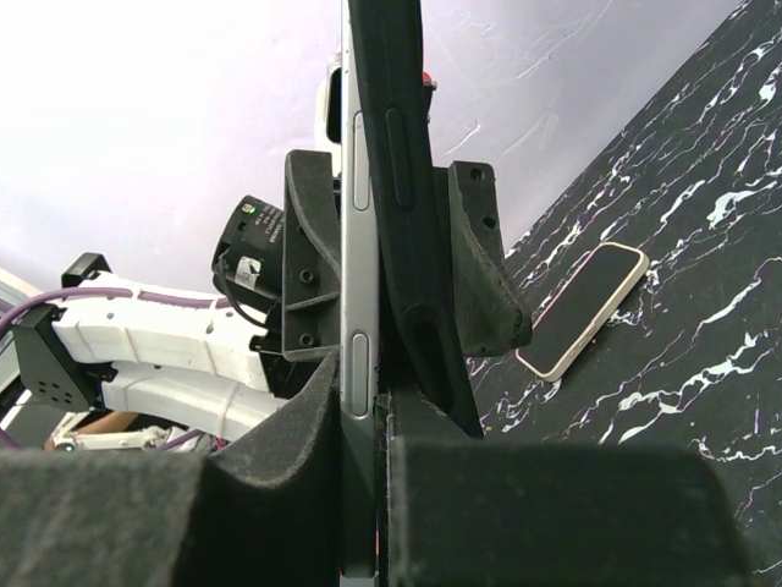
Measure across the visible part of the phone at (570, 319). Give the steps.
Real size ≈ 15.4 cm
Endpoints: (531, 369), (630, 247)
Size in pixels = √((630 - 531)² + (369 - 247)²) = 157 px
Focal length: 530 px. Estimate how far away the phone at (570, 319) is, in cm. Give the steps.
Distance = focal length · real size / size in pixels = 530 · 15.4 / 157 = 52.0 cm
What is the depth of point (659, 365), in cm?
41.2
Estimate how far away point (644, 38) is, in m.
0.664
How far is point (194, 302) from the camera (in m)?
0.413
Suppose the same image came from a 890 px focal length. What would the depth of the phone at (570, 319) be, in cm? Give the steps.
Distance = focal length · real size / size in pixels = 890 · 15.4 / 157 = 87.3 cm
